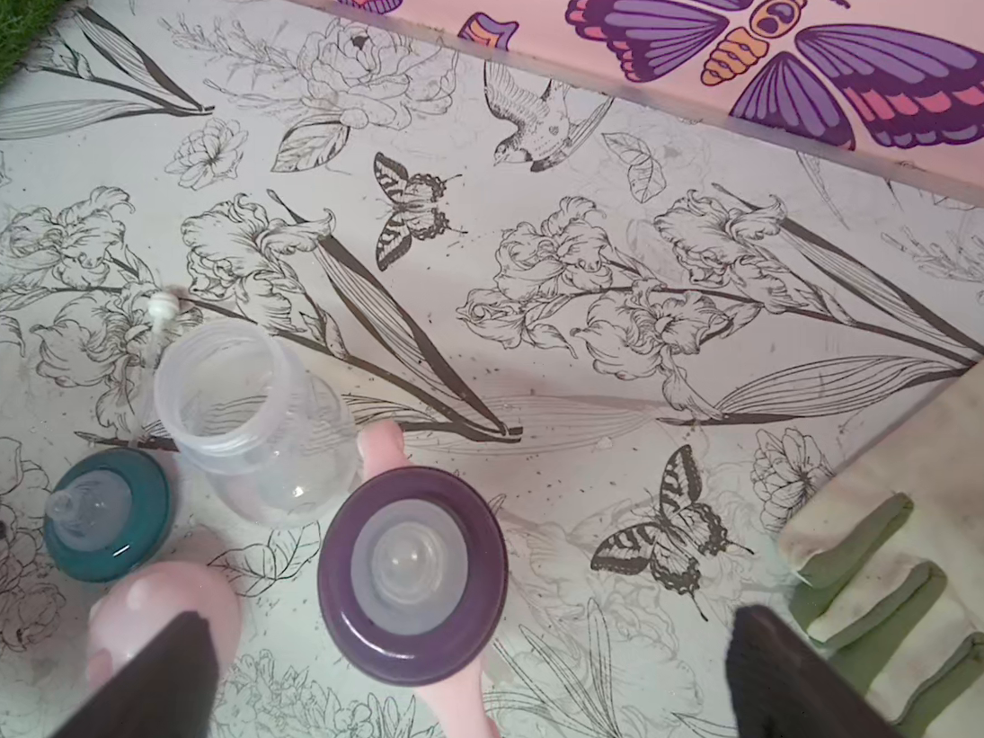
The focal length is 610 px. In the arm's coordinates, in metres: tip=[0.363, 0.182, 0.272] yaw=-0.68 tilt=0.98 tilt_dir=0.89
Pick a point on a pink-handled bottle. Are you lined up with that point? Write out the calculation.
Pink-handled bottle: pixel (415, 555)
Where the gripper would land if lowered straight down: (473, 660)
Offset right in the picture: about -0.020 m
Offset up in the picture: about 0.029 m
Picture right, in the arm's axes = (cos(yaw), sin(yaw)) = (cos(-0.68), sin(-0.68)) = (0.778, -0.629)
Picture up, in the arm's axes = (-sin(yaw), cos(yaw)) = (0.629, 0.778)
Move = offset right * picture right + offset up * picture up = -0.020 * (0.778, -0.629) + 0.029 * (0.629, 0.778) = (0.003, 0.035) m
Goal = tip + move = (0.363, 0.182) + (0.003, 0.035) = (0.366, 0.217) m
Distance to move = sqrt(0.003^2 + 0.035^2) = 0.035 m
Lined up (within 0.02 m)? 0.035 >= 0.02, so no
